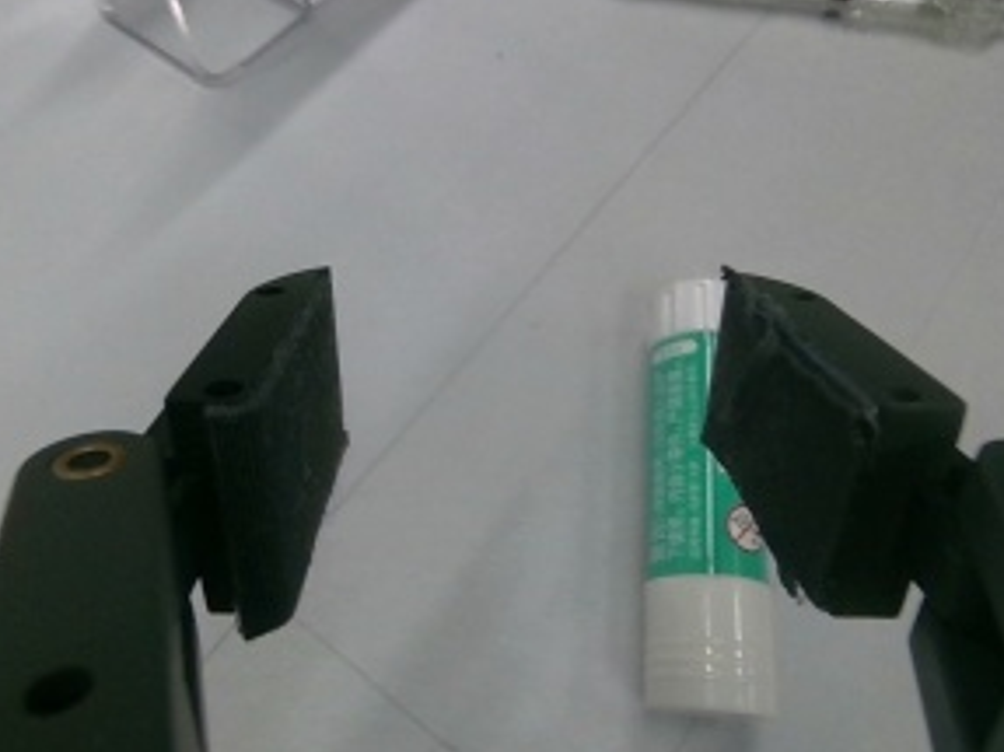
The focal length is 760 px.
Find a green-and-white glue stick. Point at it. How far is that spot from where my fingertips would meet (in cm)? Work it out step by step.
Where the fingertips would meet: at (509, 369), depth ≈ 10.8 cm
Green-and-white glue stick: at (697, 508), depth ≈ 15.8 cm
Forward = object depth - fingertip depth = 15.8 - 10.8 = 5.0 cm
Right of the fingertips ≈ 4.1 cm
Down from the fingertips ≈ 2.7 cm
Distance = √(forward² + right² + down²) = √(5.0² + 4.1² + 2.7²) = 7.0 cm
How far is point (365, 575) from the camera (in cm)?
17.6
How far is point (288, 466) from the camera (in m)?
0.086
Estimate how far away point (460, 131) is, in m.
0.230
